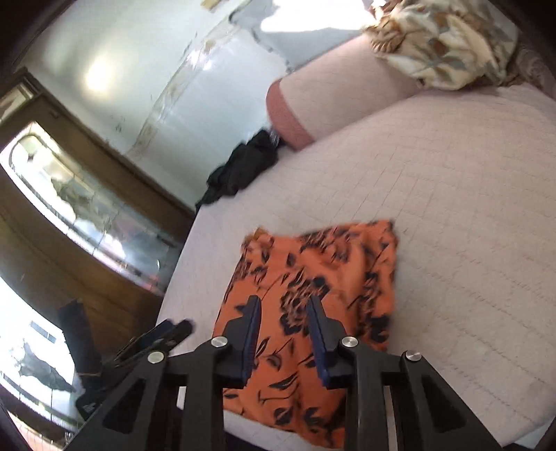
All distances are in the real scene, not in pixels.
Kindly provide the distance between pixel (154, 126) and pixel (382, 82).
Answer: 1.040 metres.
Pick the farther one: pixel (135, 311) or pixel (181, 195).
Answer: Pixel (181, 195).
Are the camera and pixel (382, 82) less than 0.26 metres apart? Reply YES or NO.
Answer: NO.
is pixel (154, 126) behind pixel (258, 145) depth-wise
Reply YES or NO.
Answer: YES.
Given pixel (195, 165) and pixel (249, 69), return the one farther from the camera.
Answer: Pixel (195, 165).
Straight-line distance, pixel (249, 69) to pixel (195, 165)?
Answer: 0.593 metres.
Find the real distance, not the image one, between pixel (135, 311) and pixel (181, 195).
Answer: 0.724 metres.
